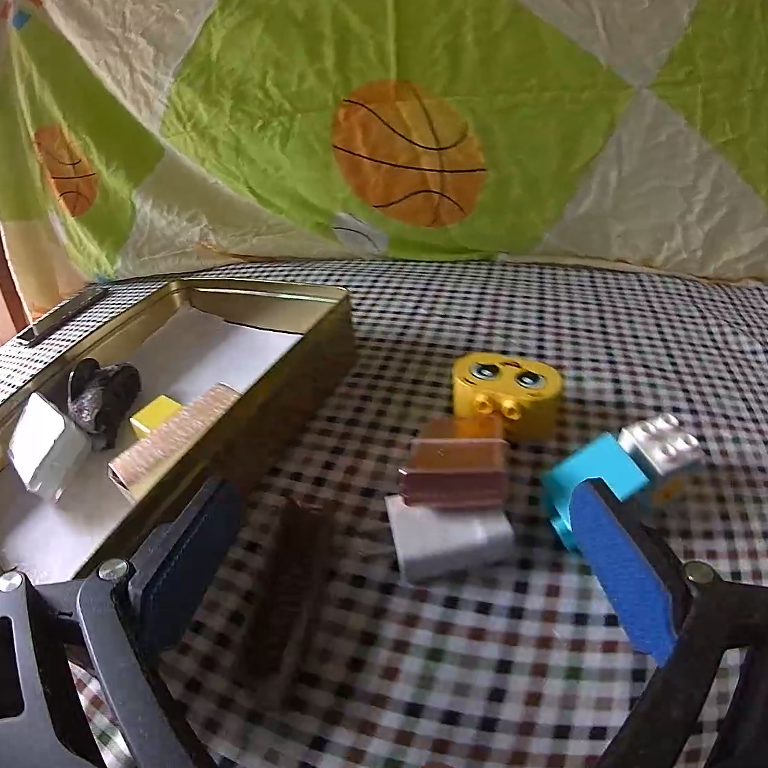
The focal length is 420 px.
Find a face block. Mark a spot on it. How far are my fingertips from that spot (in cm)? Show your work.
Where the fingertips would meet: pixel (407, 477), depth ≈ 12.9 cm
Face block: pixel (504, 393), depth ≈ 21.9 cm
Ahead = object depth − fingertip depth = 21.9 − 12.9 = 9.0 cm
Right of the fingertips ≈ 5.2 cm
Down from the fingertips ≈ -2.0 cm
Straight-line distance = √(ahead² + right² + down²) = √(9.0² + 5.2² + (-2.0)²) = 10.6 cm
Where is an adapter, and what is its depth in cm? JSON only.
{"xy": [450, 541], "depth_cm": 15.6}
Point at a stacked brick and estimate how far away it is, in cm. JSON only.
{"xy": [453, 468], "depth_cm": 15.9}
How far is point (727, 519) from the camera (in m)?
0.16
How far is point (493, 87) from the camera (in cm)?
33.2
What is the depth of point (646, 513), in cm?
16.3
